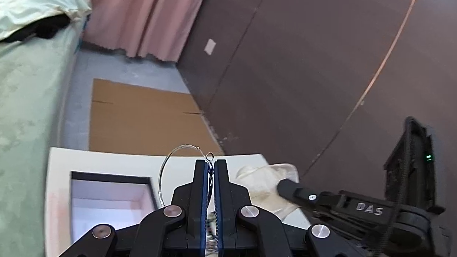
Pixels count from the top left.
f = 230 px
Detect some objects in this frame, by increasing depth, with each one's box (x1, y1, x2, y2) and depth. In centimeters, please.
- white open box: [70, 171, 157, 243], 28.1 cm
- black cloth: [1, 14, 70, 43], 54.3 cm
- brown cardboard sheet: [89, 79, 223, 155], 110.8 cm

